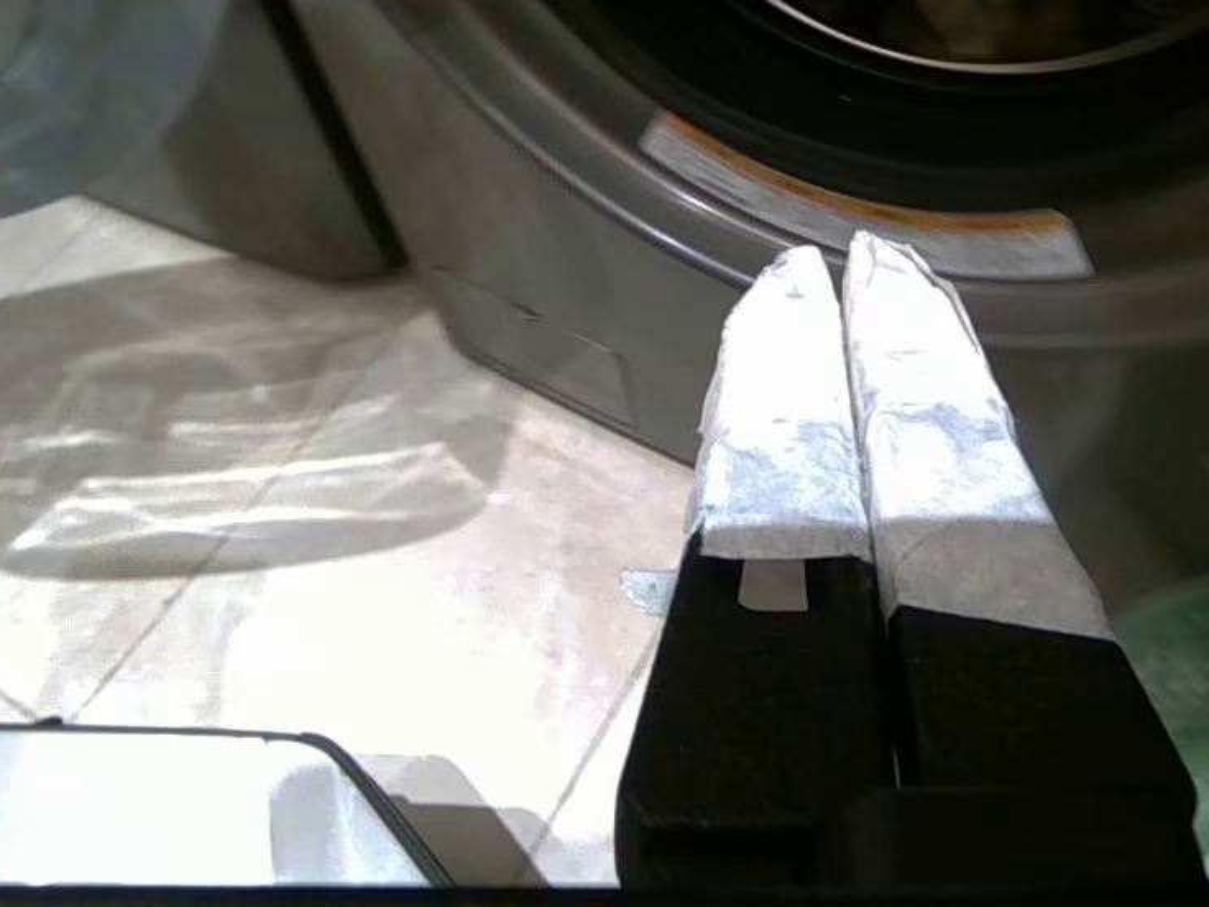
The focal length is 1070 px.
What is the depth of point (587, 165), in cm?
59.3
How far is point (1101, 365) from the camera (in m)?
0.519
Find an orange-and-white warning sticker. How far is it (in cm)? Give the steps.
Pixel: (976, 244)
Edges: (646, 153), (1093, 267)
Span in pixels = √((1093 - 646)² + (267 - 153)²) = 461 px
Actual span ≈ 24.2 cm
Depth = focal length · actual span / span in pixels = 1070 · 24.2 / 461 = 56.2 cm
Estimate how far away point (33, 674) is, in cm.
74.5
